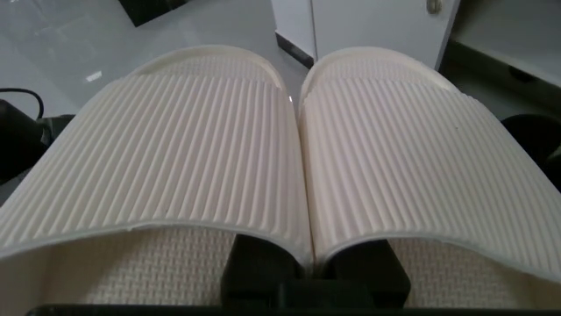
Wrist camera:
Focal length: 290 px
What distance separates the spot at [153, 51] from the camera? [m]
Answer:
1.50 meters.
